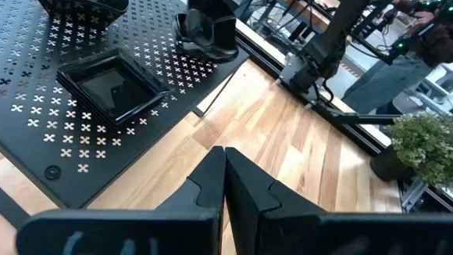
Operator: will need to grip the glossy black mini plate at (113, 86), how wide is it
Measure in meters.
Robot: 0.066 meters
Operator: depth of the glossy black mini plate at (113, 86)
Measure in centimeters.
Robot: 21.3 centimeters
